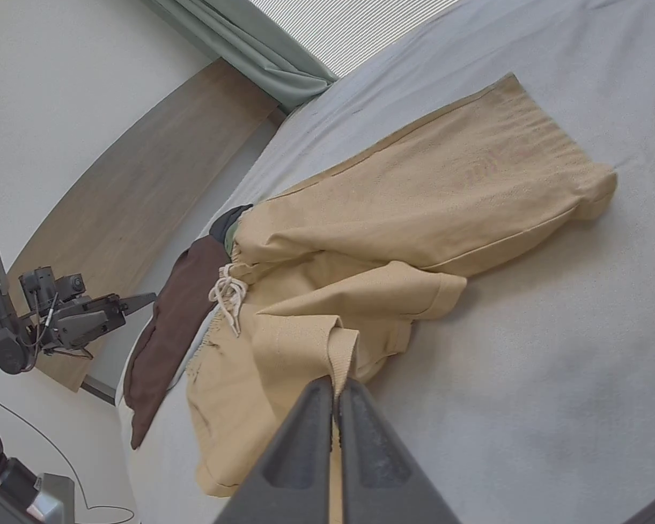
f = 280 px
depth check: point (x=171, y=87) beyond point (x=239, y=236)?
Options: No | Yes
Yes
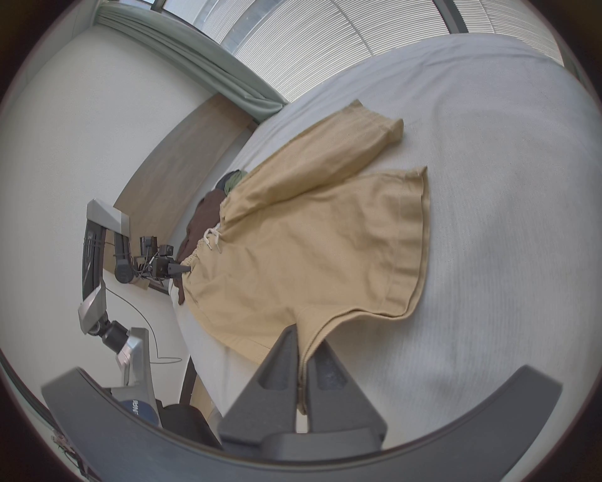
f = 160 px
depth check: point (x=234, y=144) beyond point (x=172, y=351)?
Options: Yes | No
Yes
